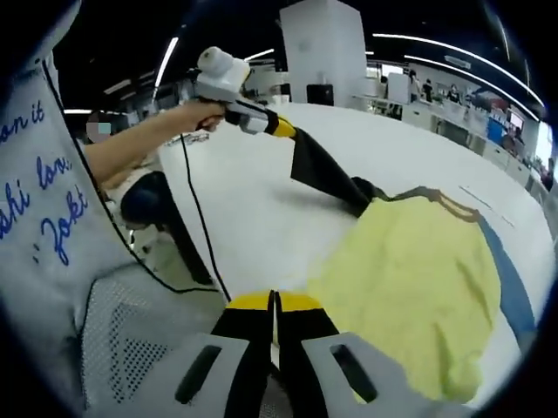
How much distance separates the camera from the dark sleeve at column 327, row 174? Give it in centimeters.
29.8 cm
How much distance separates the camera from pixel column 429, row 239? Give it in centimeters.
22.0 cm
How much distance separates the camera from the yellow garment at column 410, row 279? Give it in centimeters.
18.2 cm
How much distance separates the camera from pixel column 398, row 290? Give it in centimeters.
17.6 cm
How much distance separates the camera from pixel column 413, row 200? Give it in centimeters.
29.8 cm
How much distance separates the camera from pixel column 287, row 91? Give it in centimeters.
292.3 cm
